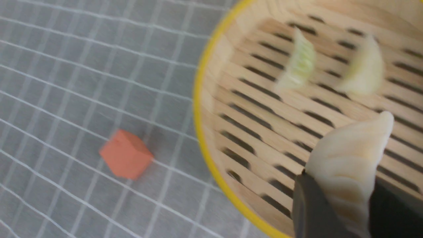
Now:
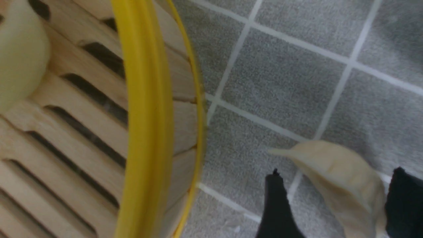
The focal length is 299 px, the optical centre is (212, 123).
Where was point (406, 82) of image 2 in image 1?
out of view
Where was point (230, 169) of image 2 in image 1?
out of view
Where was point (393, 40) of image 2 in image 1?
out of view
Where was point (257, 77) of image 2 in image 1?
out of view
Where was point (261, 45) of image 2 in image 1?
out of view
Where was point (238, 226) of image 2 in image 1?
out of view
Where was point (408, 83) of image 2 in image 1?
out of view
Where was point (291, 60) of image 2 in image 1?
out of view
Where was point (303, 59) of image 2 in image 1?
out of view
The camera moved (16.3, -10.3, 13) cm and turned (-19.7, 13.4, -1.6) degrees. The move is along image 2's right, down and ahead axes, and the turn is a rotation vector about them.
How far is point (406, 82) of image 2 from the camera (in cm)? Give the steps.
Match in image 1: out of view, so can't triangulate
Depth ~ 12.8 cm
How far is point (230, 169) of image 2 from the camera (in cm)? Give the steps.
Match in image 1: out of view, so can't triangulate
Depth ~ 13.7 cm
